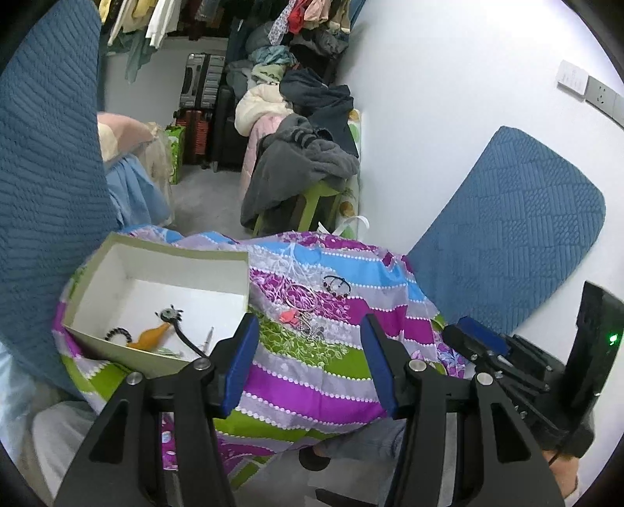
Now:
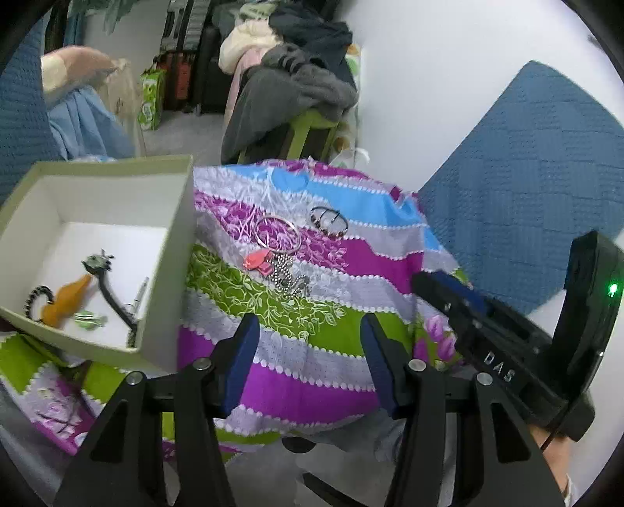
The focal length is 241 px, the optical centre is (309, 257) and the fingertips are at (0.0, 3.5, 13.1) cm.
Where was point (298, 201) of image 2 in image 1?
[314, 271]
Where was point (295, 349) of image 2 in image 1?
[316, 373]
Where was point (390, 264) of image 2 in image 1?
[383, 314]
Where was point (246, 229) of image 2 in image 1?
[279, 294]
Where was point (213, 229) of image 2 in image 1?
[259, 296]
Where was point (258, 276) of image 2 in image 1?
[290, 327]
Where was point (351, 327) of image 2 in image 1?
[352, 360]
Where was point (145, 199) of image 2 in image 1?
[211, 275]
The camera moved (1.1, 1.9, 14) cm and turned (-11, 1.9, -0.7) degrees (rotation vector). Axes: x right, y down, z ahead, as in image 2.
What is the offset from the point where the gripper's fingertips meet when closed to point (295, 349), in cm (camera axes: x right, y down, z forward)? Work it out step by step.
In image 1: (316, 373)
Lens distortion: too large to triangulate
Depth: about 22.5 cm
Right of the camera: about -1.4 cm
Down from the camera: about 9.1 cm
Offset = (right, down, depth) - fingertips = (-1.4, 9.1, 22.5) - (0.0, 3.5, 13.1) = (-1.4, 5.6, 9.4) cm
Between the fingers? no
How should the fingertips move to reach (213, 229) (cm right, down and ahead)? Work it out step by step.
In image 1: (259, 296)
Lens distortion: too large to triangulate
Depth: about 26.1 cm
Right of the camera: about -11.0 cm
Down from the camera: about -3.2 cm
Offset = (right, down, depth) - fingertips = (-11.0, -3.2, 26.1) - (0.0, 3.5, 13.1) = (-11.0, -6.7, 13.0) cm
Between the fingers? no
